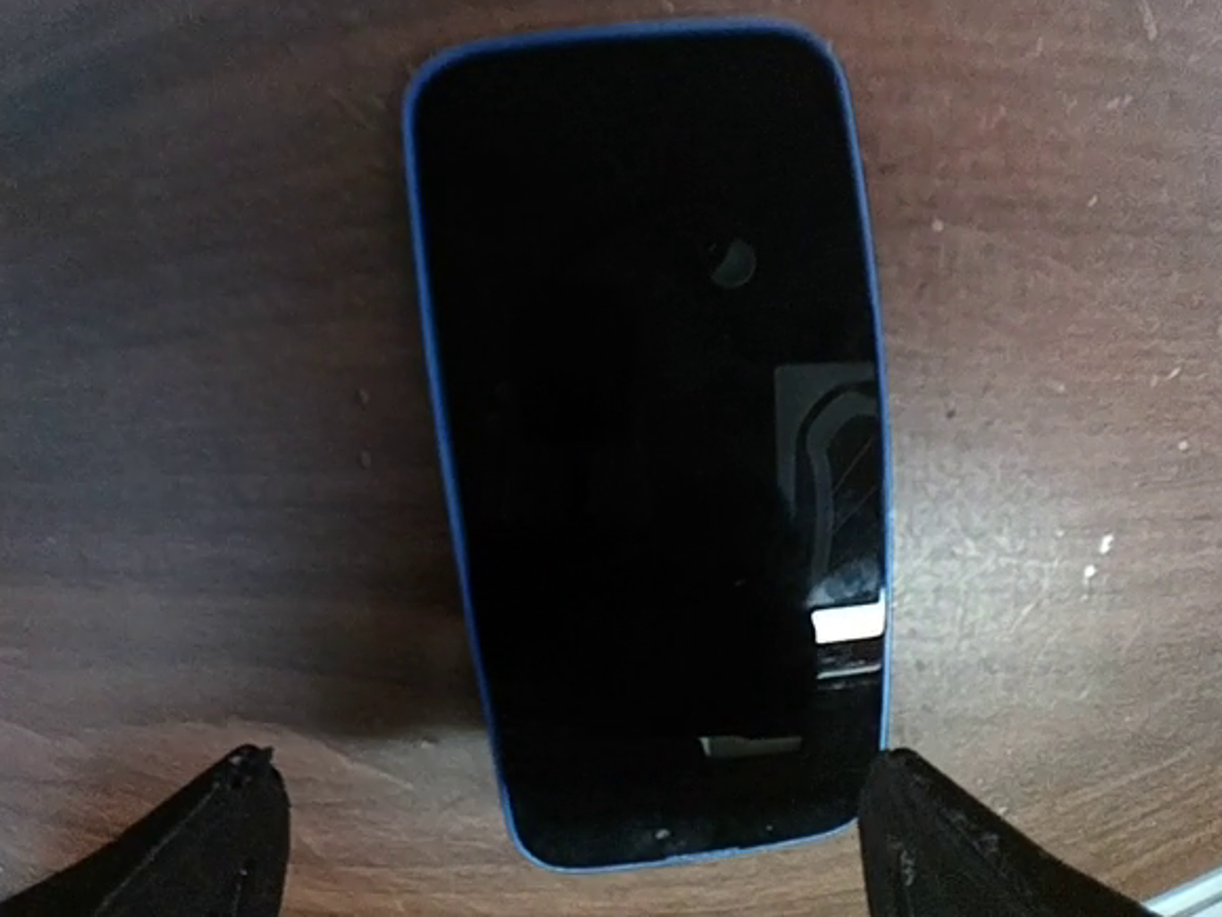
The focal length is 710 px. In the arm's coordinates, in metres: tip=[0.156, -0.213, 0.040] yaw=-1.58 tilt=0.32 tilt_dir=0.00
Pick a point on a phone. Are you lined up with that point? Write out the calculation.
Phone: at (639, 194)
Going straight down, the gripper lands at: (575, 725)
Offset right in the image ~ 0.009 m
Offset up in the image ~ 0.088 m
Image right, in the arm's axes = (cos(yaw), sin(yaw)) = (cos(-1.58), sin(-1.58)) = (-0.009, -1.000)
Image up, in the arm's axes = (-sin(yaw), cos(yaw)) = (1.000, -0.009)
Move = offset right * image right + offset up * image up = 0.009 * (-0.009, -1.000) + 0.088 * (1.000, -0.009) = (0.088, -0.010) m
New position = tip + move = (0.156, -0.213) + (0.088, -0.010) = (0.244, -0.223) m
Length of the move = sqrt(0.088**2 + (-0.010)**2) = 0.089 m
Lined up (within 0.02 m)? 0.089 >= 0.02, so no
